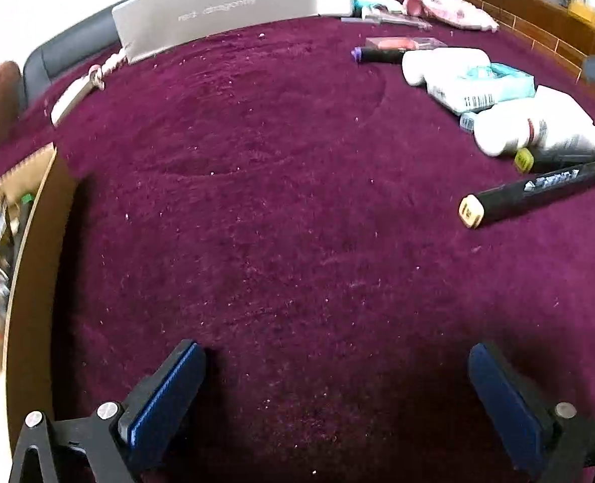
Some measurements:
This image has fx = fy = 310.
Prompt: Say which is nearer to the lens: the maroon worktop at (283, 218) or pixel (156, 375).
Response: Pixel (156, 375).

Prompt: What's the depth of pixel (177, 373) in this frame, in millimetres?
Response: 88 millimetres.

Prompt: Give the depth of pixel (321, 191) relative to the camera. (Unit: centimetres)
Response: 15.3 centimetres.

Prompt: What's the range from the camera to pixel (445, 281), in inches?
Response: 4.6 inches.

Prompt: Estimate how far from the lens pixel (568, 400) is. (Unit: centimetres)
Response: 7.7 centimetres.

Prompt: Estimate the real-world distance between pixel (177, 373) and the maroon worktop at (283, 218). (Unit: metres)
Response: 0.085 metres.

